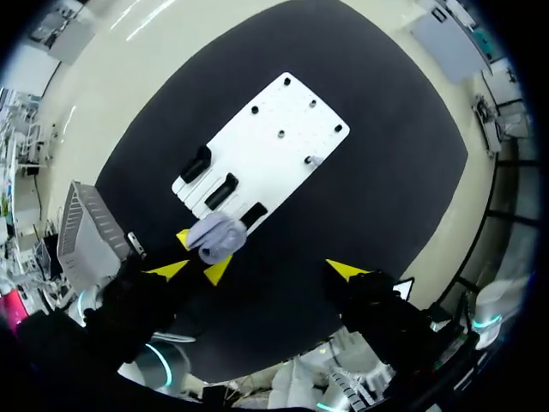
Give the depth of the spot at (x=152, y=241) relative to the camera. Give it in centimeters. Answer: 30.8 cm
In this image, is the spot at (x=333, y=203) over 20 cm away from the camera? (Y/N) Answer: Y
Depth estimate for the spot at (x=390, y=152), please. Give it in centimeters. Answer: 27.9 cm
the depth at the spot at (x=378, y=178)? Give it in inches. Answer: 11.2 in
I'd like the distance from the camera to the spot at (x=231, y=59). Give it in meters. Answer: 0.276 m
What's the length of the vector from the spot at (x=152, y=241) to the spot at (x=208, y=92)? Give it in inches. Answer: 12.2 in
